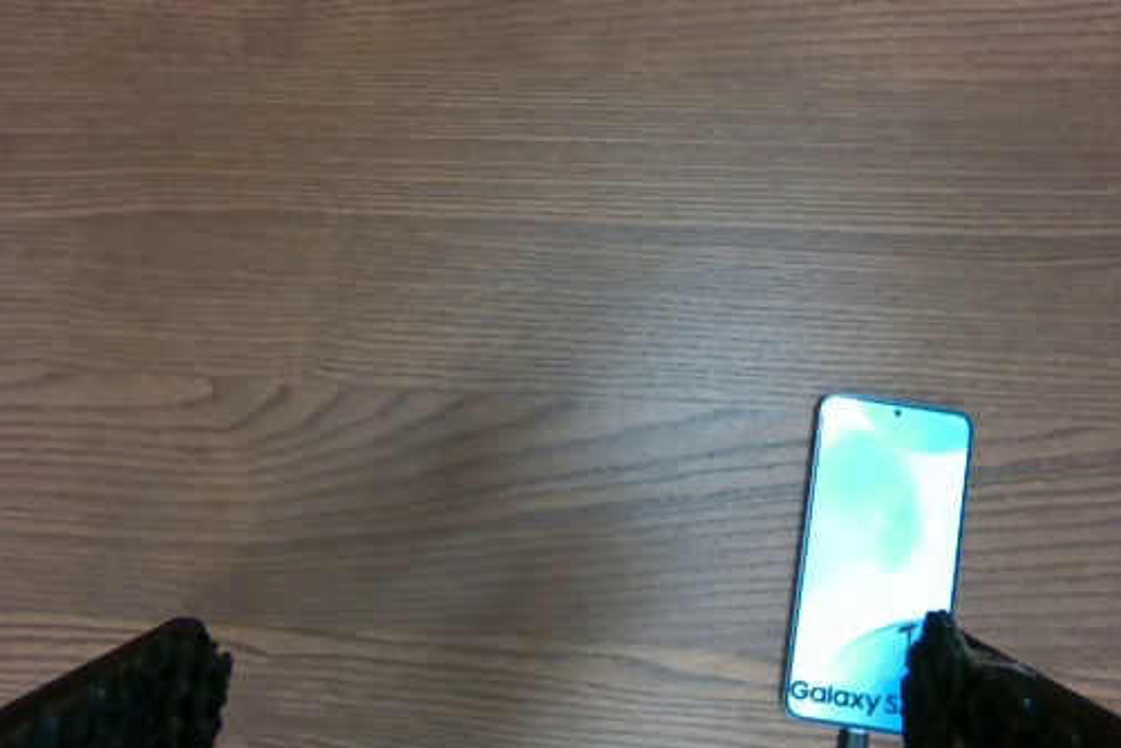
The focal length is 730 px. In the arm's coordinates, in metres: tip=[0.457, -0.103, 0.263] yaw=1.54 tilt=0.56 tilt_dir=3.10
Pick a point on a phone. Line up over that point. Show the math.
Phone: pixel (878, 552)
Going straight down, the gripper lands at: (563, 525)
Offset right in the picture ~ 0.152 m
Offset up in the picture ~ -0.010 m
Picture right, in the arm's axes = (cos(yaw), sin(yaw)) = (cos(1.54), sin(1.54)) = (0.031, 1.000)
Picture up, in the arm's axes = (-sin(yaw), cos(yaw)) = (-1.000, 0.031)
Move = offset right * picture right + offset up * picture up = 0.152 * (0.031, 1.000) + (-0.010) * (-1.000, 0.031) = (0.015, 0.152) m
New position = tip + move = (0.457, -0.103) + (0.015, 0.152) = (0.472, 0.049) m
Distance to move = sqrt(0.015**2 + 0.152**2) = 0.153 m
Lined up to begin with (within 0.02 m)? 0.153 >= 0.02, so no
